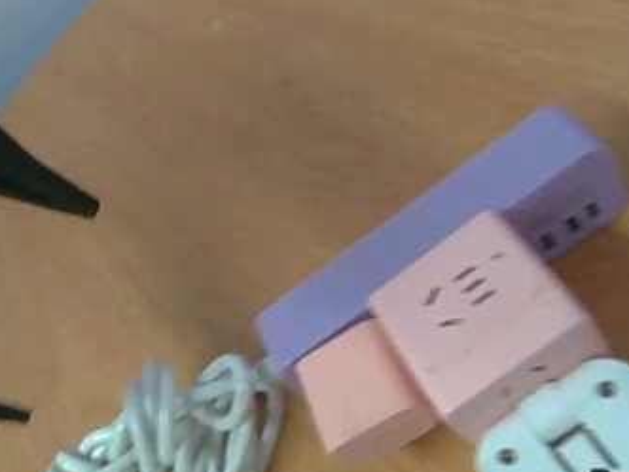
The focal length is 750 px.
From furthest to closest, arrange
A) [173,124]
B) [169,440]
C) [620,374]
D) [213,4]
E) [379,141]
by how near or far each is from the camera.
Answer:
[213,4], [173,124], [379,141], [169,440], [620,374]

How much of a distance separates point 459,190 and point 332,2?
0.780ft

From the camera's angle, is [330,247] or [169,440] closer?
[169,440]

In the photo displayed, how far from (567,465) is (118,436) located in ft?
0.65

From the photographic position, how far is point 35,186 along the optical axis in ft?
0.96

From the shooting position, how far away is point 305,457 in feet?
1.11

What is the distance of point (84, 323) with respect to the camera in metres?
0.46

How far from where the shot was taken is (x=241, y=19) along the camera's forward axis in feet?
1.77

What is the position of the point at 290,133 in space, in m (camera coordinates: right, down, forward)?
(-0.015, -0.061, 0.451)

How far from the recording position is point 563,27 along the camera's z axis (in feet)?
1.26

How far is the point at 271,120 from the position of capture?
1.528 feet

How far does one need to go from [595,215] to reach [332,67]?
0.20m

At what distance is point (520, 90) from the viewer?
37.9 cm

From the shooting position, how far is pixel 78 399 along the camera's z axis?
431 mm

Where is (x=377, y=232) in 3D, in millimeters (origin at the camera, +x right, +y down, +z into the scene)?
(26, -2, 316)

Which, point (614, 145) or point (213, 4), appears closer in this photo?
point (614, 145)

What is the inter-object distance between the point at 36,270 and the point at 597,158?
0.39m

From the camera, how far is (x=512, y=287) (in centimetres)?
26.2

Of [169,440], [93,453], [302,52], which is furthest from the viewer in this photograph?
[302,52]

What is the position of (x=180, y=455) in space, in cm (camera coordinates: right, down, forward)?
(-6.0, 9.9, 33.0)

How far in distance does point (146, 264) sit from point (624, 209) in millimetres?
274

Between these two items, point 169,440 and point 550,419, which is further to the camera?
point 169,440

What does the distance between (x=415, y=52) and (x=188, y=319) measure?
19.9cm
